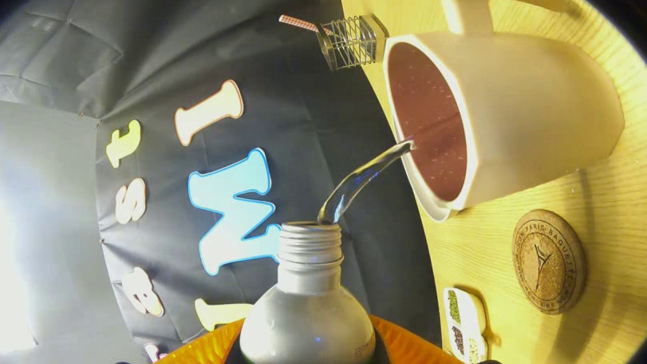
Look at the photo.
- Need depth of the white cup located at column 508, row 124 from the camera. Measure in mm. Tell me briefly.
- Close to 60mm.
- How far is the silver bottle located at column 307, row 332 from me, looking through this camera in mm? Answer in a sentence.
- I'd estimate 84mm.
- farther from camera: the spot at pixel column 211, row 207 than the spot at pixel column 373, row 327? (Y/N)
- Y
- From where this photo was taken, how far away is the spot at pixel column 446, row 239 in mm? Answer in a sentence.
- That's 345mm.
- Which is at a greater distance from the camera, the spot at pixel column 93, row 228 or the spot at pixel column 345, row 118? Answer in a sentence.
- I think the spot at pixel column 93, row 228.
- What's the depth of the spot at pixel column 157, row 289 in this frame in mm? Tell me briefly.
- 734mm.
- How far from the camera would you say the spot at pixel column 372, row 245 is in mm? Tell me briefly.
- About 591mm from the camera.
